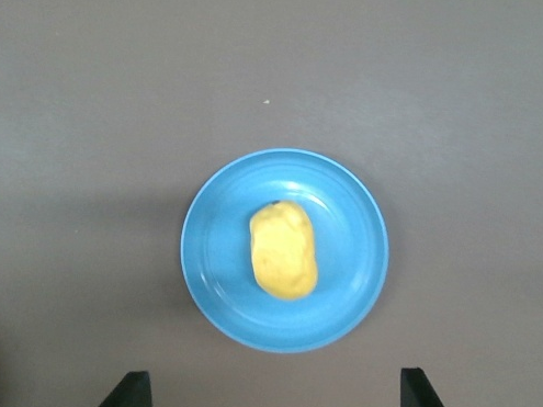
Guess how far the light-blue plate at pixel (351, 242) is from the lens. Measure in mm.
419
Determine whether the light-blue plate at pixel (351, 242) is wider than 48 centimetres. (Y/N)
N
